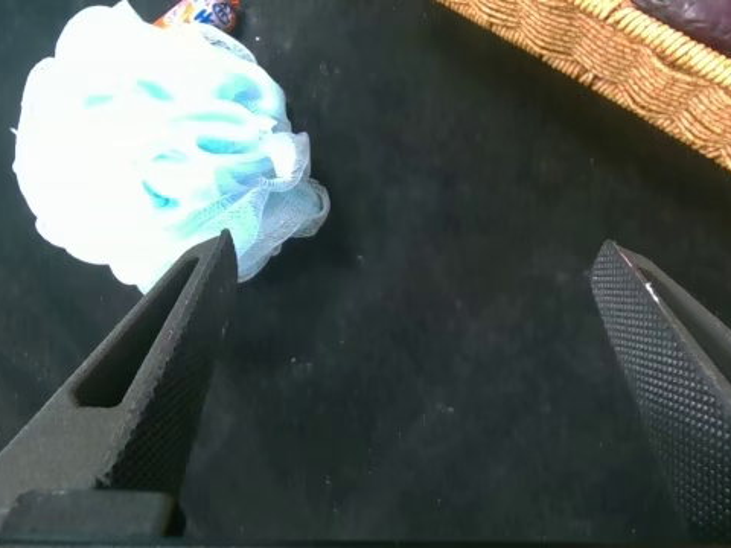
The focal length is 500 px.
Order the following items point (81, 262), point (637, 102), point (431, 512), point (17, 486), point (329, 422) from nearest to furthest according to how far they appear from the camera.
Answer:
point (17, 486), point (637, 102), point (431, 512), point (329, 422), point (81, 262)

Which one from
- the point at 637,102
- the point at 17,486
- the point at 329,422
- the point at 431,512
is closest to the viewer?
the point at 17,486

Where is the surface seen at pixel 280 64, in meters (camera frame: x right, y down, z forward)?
(-0.052, -0.130, 0.309)

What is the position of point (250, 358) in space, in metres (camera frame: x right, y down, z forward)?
(-0.069, 0.051, 0.298)

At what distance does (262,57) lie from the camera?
1.026ft

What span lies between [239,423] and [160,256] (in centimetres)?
12.4

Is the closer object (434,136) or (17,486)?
(17,486)

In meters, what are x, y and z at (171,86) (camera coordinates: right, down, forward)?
(-0.084, -0.082, 0.217)

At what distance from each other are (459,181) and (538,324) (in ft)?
0.284

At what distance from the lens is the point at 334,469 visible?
27.6 centimetres

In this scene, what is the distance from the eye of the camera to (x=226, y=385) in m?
0.302

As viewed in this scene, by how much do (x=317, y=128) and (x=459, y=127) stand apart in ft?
0.276

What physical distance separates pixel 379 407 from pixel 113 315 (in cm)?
18.9

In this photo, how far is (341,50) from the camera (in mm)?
297

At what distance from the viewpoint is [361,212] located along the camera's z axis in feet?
0.931

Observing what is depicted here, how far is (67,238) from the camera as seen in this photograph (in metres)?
0.221

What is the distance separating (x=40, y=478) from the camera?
66 millimetres

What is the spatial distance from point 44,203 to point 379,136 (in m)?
0.169

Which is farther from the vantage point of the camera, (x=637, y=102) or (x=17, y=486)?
(x=637, y=102)

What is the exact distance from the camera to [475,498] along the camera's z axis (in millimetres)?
252

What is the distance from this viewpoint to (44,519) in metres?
0.061

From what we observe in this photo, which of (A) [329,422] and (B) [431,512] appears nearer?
(B) [431,512]

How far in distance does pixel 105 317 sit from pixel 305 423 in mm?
157
